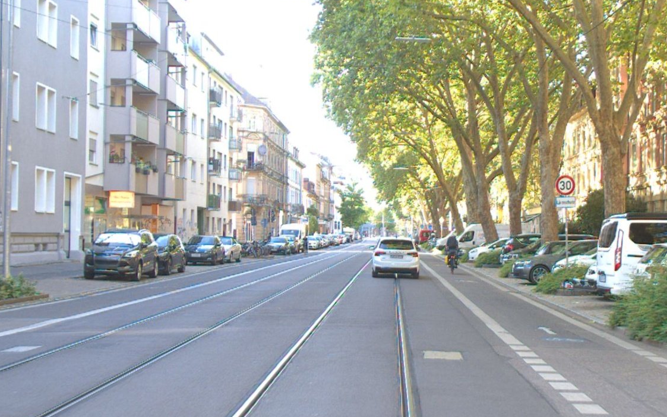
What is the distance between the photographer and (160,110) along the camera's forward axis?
2305 inches

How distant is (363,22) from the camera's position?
40.8m

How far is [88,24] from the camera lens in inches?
1890

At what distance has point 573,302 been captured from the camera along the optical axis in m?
22.6

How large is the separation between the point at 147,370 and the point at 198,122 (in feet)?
211

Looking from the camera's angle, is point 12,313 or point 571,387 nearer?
point 571,387

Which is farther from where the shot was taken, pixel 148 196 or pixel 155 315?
pixel 148 196

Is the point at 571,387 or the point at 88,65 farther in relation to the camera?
the point at 88,65

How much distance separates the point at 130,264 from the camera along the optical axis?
33003 mm

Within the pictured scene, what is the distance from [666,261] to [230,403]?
9.89m

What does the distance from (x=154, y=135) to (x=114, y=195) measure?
491 centimetres

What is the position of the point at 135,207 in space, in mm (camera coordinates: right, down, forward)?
(-11536, -38, 57122)

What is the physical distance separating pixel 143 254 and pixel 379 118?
4329 cm

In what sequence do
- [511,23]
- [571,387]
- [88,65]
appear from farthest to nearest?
[88,65]
[511,23]
[571,387]

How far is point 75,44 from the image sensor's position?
46304 mm

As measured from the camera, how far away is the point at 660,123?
58491mm

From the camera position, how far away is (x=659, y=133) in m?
59.0

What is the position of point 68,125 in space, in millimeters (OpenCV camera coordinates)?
(-11993, -3606, 44813)

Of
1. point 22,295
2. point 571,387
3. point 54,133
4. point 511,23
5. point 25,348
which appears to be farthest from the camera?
point 54,133

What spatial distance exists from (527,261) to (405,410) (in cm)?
2437

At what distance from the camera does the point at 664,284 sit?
49.5ft

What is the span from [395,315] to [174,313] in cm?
414

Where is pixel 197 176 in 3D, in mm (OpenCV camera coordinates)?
(-10244, -2271, 73934)
